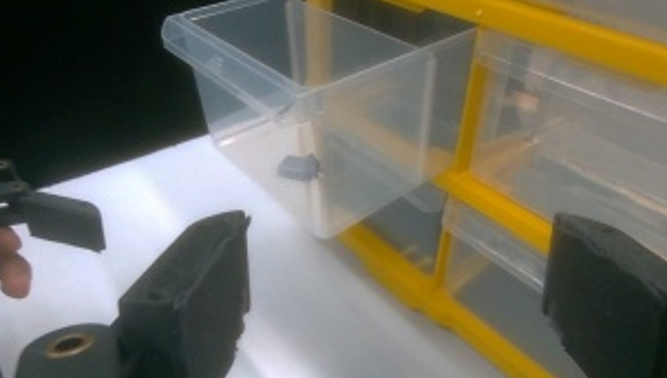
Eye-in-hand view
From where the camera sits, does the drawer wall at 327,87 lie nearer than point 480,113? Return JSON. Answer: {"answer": true}
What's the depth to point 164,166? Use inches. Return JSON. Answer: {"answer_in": 19.4}
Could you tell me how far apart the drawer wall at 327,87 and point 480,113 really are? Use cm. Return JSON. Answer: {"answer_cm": 10.0}
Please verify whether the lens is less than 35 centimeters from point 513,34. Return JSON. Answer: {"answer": true}
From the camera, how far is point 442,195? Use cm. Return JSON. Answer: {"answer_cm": 27.9}
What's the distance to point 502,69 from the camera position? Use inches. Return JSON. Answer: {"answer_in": 8.5}
